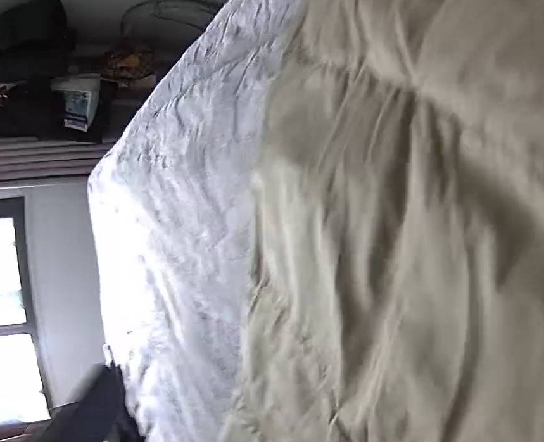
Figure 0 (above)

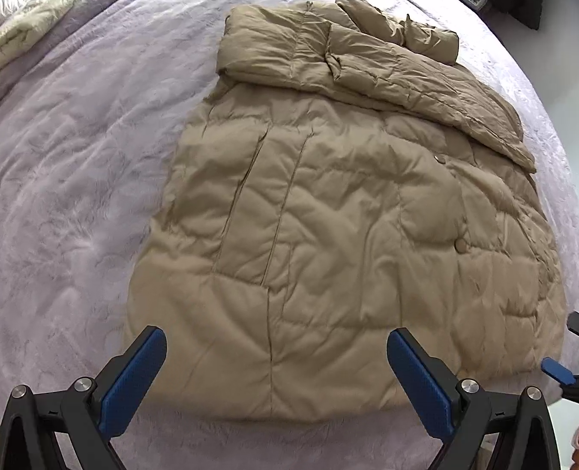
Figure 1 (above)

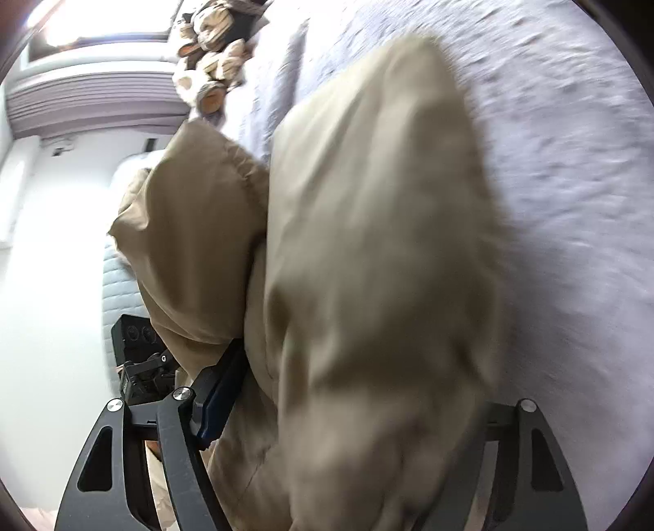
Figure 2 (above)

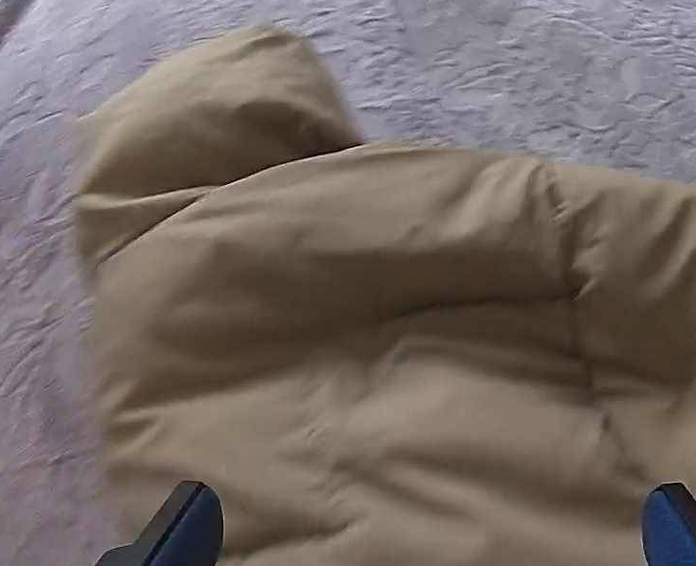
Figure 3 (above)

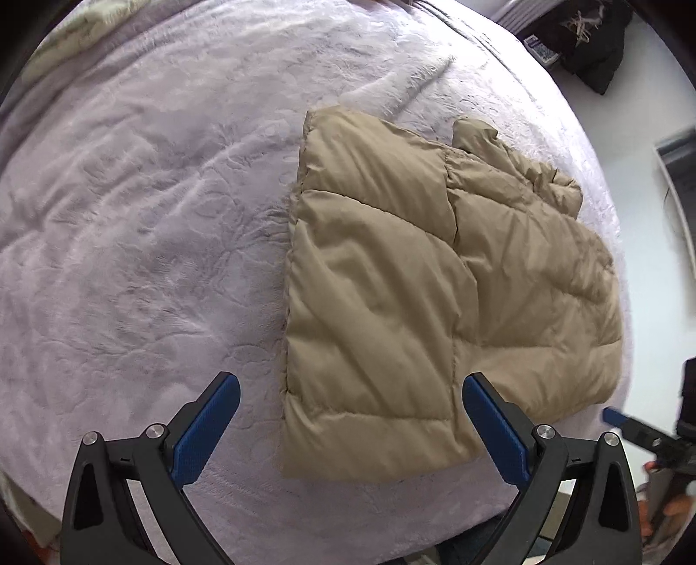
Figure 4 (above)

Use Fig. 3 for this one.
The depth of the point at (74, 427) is 0.250 m.
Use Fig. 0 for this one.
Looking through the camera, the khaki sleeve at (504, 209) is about 0.101 m away.
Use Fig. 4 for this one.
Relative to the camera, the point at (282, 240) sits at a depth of 0.202 m.
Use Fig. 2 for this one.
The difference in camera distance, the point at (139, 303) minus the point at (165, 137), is -0.566 m.
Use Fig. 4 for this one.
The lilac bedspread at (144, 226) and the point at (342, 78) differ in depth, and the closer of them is the lilac bedspread at (144, 226).
